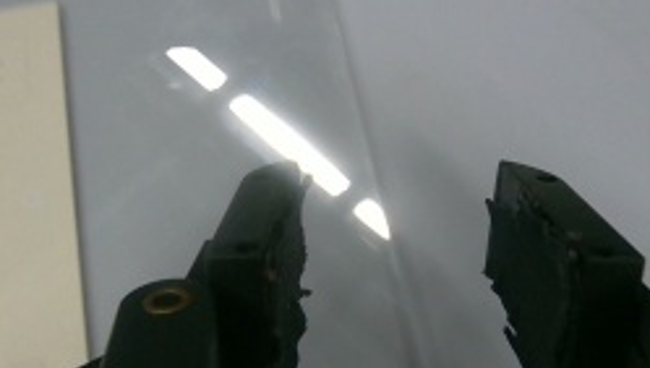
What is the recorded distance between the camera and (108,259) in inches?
6.02

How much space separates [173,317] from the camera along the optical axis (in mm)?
68

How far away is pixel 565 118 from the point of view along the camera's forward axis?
0.579 feet

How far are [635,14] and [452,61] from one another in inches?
2.81

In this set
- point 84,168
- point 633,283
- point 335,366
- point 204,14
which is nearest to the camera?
point 633,283

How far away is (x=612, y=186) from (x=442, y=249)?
0.057 m

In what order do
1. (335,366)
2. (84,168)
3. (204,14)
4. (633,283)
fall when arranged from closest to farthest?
(633,283)
(335,366)
(84,168)
(204,14)

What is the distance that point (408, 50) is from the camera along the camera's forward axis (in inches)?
7.31

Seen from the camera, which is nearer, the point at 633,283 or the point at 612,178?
the point at 633,283

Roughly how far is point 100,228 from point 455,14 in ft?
0.434

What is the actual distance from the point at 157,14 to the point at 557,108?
13.3cm

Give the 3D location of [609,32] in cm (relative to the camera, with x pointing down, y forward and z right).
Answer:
(-5.2, 19.2, 9.8)

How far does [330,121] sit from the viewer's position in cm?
17.3

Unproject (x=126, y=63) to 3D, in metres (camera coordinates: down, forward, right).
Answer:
(-0.038, 0.180, -0.062)

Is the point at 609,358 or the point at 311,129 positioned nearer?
the point at 609,358

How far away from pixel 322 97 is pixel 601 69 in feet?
0.308

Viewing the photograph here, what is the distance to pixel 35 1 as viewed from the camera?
189mm

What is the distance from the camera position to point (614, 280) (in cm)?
7.0

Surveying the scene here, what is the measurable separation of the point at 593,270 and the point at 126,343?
0.057m

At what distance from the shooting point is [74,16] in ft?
0.613

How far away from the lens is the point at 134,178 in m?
0.163

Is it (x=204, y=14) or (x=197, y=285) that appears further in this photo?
(x=204, y=14)

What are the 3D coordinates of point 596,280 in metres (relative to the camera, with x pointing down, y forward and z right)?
(0.012, 0.071, 0.034)
